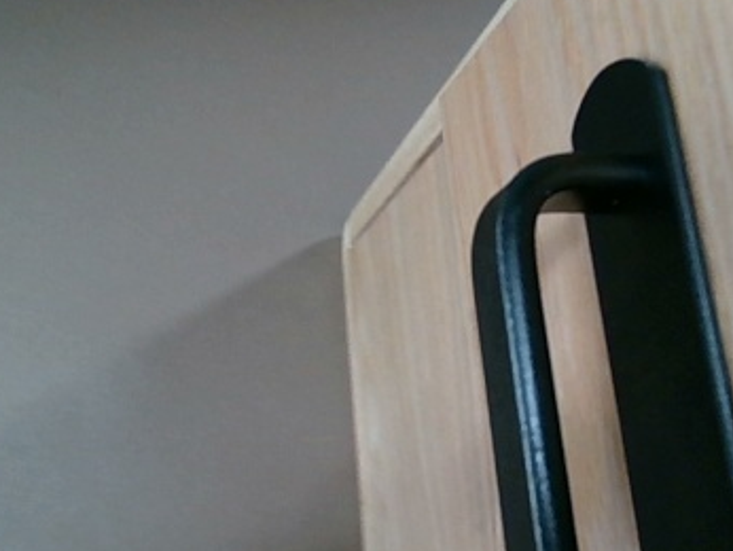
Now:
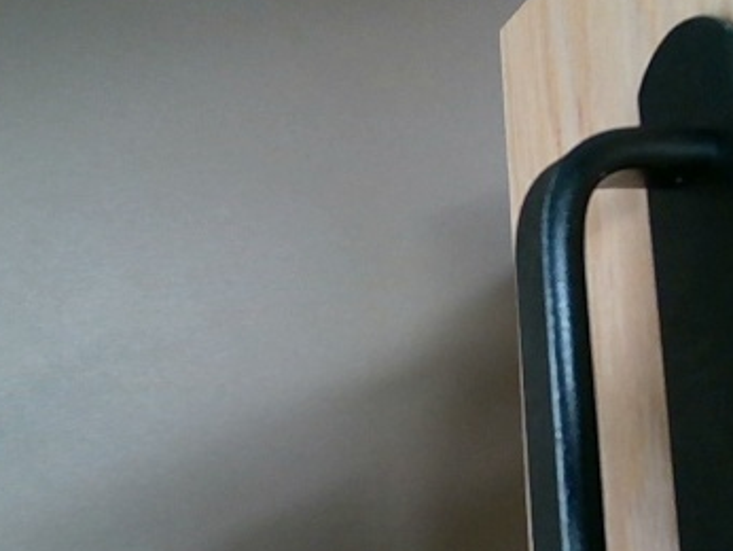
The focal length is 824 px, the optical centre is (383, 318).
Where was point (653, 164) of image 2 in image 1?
moved
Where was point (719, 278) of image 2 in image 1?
moved
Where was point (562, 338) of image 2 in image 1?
moved
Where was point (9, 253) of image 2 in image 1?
out of view
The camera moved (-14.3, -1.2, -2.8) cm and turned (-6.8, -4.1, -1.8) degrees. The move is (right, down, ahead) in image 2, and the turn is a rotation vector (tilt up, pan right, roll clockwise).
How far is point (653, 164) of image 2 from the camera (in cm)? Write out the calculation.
Match in image 1: it moved, so can't triangulate
Depth ≈ 13.2 cm
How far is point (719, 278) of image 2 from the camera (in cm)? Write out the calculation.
Match in image 1: it moved, so can't triangulate
Depth ≈ 13.4 cm
